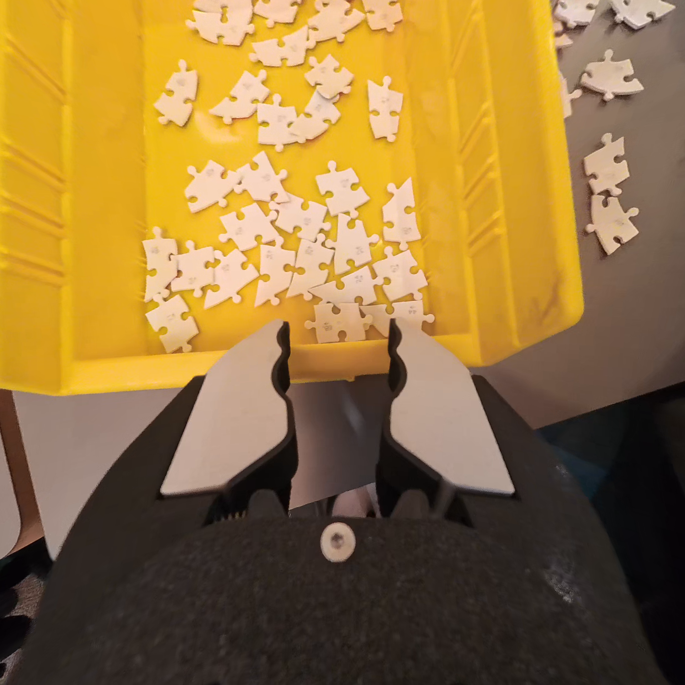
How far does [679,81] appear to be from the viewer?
19.7 centimetres

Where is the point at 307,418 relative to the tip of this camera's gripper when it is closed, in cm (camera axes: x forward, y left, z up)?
(4.0, 2.1, -5.8)

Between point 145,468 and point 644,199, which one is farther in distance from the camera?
point 644,199

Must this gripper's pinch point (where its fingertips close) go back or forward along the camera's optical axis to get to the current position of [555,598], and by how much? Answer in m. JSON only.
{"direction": "back", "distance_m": 0.100}

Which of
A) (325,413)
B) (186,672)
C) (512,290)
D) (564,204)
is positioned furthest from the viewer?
(325,413)

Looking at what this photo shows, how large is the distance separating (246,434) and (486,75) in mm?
162

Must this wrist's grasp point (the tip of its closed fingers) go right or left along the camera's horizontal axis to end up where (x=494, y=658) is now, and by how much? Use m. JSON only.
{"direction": "right", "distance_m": 0.021}

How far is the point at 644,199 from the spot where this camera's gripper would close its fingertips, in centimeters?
22.4

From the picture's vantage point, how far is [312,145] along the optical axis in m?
0.19

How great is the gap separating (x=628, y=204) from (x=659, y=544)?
0.796 feet

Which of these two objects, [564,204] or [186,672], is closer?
[186,672]

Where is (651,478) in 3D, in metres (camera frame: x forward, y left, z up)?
(0.224, -0.241, -0.106)

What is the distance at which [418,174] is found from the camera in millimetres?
187

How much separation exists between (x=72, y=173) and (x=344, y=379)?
17.2cm

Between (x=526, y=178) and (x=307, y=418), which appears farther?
(x=307, y=418)

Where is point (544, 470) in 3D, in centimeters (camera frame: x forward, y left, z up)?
(6.4, -4.5, -2.9)

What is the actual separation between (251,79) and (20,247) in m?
0.17

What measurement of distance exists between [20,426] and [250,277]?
176mm

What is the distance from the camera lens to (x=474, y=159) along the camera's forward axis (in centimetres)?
12.8

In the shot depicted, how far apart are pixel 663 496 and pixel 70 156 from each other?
43.5cm

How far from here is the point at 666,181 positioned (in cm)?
19.1

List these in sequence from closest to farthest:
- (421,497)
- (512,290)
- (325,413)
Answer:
(421,497), (512,290), (325,413)

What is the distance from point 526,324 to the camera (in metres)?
0.10

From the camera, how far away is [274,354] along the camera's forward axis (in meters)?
0.10

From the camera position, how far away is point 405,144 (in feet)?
0.63

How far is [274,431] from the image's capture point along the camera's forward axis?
7.3 centimetres

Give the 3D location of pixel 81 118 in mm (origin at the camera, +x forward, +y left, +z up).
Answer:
(152, 138, 118)
